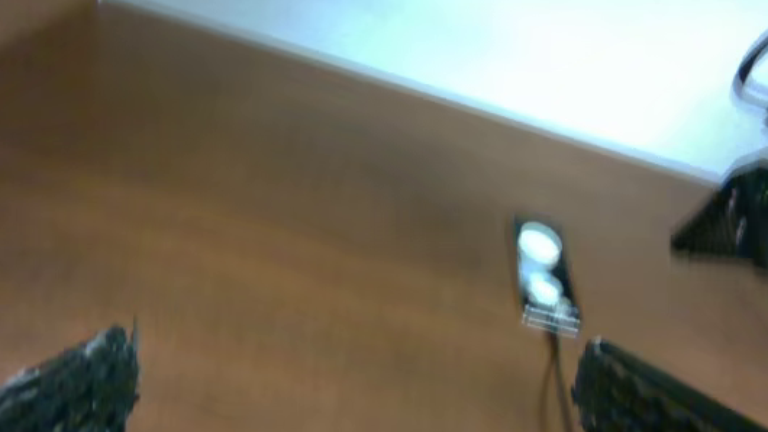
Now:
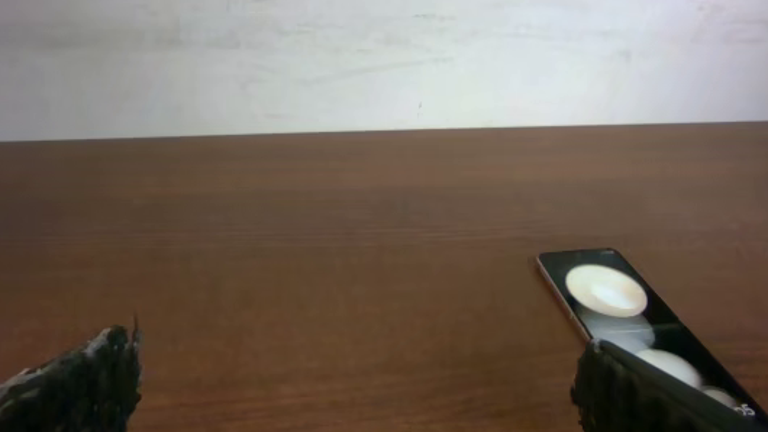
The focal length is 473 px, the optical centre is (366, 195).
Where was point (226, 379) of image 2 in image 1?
[322, 217]
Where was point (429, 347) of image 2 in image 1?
[428, 240]
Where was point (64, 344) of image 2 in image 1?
[239, 171]
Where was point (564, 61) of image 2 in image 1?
[592, 94]
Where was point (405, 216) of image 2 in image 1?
[439, 165]
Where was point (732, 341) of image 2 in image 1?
[589, 295]
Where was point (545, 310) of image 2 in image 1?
[498, 245]
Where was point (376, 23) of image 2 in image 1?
[469, 23]
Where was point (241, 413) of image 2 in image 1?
[327, 235]
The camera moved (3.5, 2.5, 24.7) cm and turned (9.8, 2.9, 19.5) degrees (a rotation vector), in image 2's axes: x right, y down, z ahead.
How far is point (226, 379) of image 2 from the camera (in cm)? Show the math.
Match in image 1: (322, 217)
Lens distortion: small
Corrected for the turn = (322, 217) rotated by (-9.8, -2.9, -19.5) degrees = (321, 316)
Parallax in x = 321 - 226 = 95 px
Pixels from centre = 321 - 366 = -45 px
Depth = (focal length × move right - pixels from centre × move ahead) / parallax = (473 × 3.5 - (-45) × 24.7) / 95 = (1655.5 - (-1111.5)) / 95 = 2767 / 95 = 29.1 cm
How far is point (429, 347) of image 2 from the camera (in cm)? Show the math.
Match in image 1: (428, 240)
Lens distortion: small
Corrected for the turn = (428, 240) rotated by (-9.8, -2.9, -19.5) degrees = (431, 302)
Parallax in y = 302 - 347 = -45 px
Pixels from centre = 302 - 195 = 107 px
Depth = (focal length × move down - pixels from centre × move ahead) / parallax = (473 × 2.5 - 107 × 24.7) / (-45) = (1182.5 - 2642.9) / (-45) = -1460.4 / (-45) = 32.5 cm
